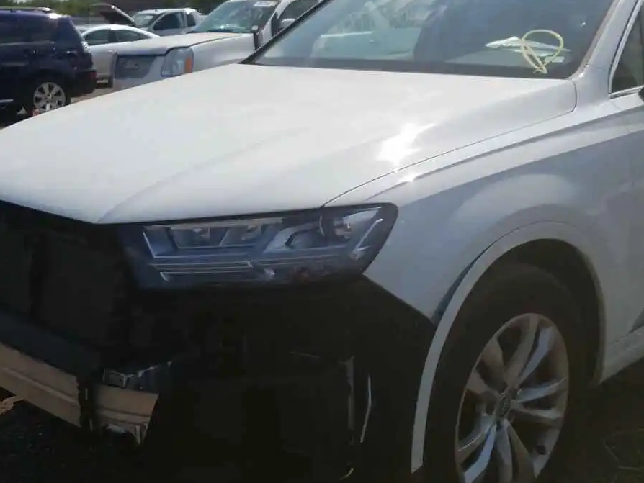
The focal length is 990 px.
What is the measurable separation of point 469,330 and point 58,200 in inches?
44.2

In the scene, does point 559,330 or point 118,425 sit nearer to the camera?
point 118,425

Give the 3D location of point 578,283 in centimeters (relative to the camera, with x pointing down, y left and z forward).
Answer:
(13, -80, 303)

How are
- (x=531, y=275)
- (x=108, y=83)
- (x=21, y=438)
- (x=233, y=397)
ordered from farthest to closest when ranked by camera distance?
(x=108, y=83)
(x=21, y=438)
(x=531, y=275)
(x=233, y=397)

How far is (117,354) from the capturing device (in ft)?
8.11

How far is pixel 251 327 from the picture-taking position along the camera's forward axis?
7.79 ft

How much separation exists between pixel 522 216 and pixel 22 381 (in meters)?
1.44

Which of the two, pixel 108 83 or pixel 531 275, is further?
pixel 108 83

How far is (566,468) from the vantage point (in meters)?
3.13

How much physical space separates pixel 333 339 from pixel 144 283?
18.7 inches

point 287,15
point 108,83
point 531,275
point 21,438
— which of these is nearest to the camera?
point 531,275

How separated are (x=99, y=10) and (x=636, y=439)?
31.3 m

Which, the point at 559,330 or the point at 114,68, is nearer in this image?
the point at 559,330

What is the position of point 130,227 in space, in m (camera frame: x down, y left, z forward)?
(-0.04, 0.47, 2.45)

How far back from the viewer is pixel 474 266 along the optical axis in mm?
2566

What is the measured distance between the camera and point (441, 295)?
2.48 meters

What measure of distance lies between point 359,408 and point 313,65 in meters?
1.86

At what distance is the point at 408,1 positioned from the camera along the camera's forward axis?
3923 millimetres

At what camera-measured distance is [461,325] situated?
2552 millimetres

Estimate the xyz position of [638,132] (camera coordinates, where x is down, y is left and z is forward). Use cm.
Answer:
(-36, -105, 318)

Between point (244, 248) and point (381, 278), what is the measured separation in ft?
1.10

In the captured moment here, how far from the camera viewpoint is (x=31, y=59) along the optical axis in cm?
1464

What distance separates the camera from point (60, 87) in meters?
15.0
